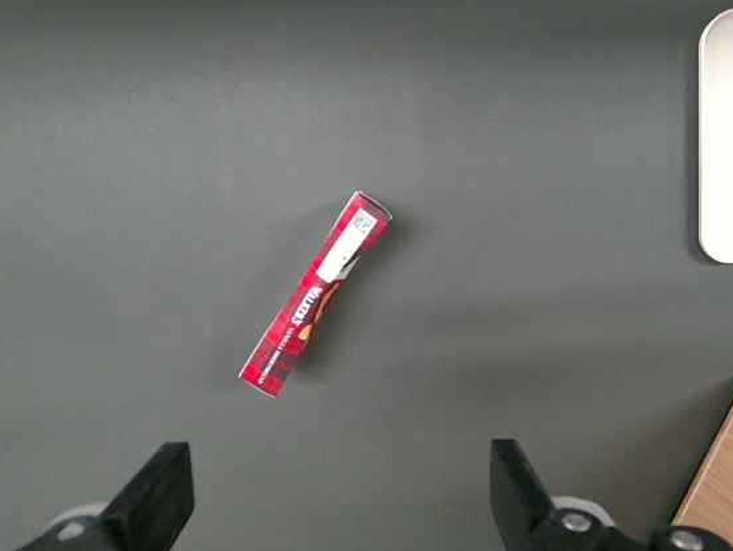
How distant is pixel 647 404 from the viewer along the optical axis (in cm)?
58.6

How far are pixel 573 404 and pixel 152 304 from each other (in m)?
0.494

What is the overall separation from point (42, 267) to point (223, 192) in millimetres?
221

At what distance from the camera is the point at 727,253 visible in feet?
1.827

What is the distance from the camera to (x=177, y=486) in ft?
0.425

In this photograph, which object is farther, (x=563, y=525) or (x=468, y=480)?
(x=468, y=480)

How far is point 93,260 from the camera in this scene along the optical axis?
0.568 meters

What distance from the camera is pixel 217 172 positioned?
551 mm

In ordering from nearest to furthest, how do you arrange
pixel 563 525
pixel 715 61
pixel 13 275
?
1. pixel 563 525
2. pixel 715 61
3. pixel 13 275

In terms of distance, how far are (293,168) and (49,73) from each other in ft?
0.886

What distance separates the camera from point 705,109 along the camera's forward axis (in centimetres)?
53.4

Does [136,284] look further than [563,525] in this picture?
Yes

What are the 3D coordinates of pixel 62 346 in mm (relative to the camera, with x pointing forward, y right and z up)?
(582, -344, -81)

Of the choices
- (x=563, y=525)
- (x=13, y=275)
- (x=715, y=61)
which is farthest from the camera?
(x=13, y=275)

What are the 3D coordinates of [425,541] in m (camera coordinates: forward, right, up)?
(0.620, 0.073, -0.324)

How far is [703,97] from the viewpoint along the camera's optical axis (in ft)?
1.744

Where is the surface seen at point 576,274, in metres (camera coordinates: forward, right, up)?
(0.563, 0.233, 0.001)

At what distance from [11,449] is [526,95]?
70.9 cm

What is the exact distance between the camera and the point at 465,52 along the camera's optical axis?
528 mm

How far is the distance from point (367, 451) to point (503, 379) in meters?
0.179

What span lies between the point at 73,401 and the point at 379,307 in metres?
0.371

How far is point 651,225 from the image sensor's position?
1.822 ft

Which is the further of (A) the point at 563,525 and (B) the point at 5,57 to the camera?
(B) the point at 5,57
